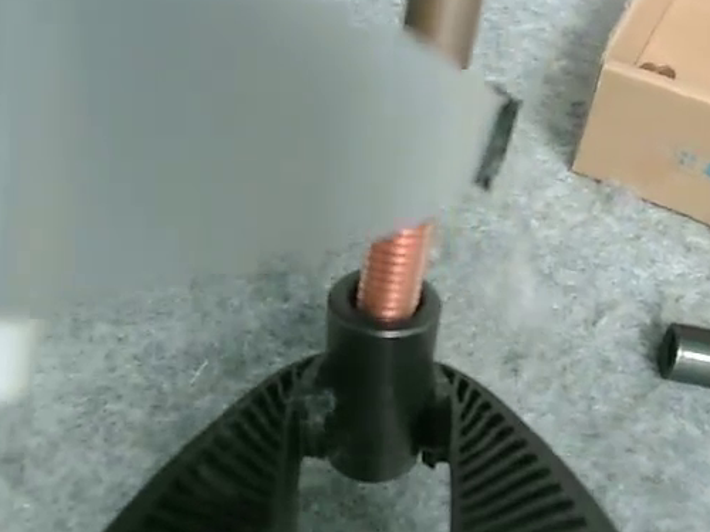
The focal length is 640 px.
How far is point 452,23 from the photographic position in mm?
79

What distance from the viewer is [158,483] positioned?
89mm

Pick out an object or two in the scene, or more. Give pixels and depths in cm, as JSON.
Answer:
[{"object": "black sleeve", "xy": [381, 336], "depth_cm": 9.6}]

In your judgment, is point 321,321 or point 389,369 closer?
point 389,369

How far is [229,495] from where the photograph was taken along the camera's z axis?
8.9 centimetres

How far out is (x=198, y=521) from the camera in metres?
0.084

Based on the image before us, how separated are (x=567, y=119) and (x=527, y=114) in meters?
0.017

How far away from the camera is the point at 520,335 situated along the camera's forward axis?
20.3 centimetres

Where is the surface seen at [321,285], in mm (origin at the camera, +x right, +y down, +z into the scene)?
(-11, 7, 216)

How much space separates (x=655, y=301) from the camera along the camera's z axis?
20.9 cm

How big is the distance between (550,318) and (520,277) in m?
0.018

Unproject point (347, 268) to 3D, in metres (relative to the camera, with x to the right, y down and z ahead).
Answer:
(-0.003, 0.001, 0.220)

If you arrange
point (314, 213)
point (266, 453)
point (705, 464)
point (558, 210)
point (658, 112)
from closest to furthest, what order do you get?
1. point (314, 213)
2. point (266, 453)
3. point (705, 464)
4. point (658, 112)
5. point (558, 210)

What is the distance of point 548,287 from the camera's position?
214mm

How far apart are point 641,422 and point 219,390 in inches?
4.93

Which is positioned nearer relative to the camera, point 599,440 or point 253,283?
point 599,440

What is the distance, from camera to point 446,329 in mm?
205

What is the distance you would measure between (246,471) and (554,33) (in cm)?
27.0
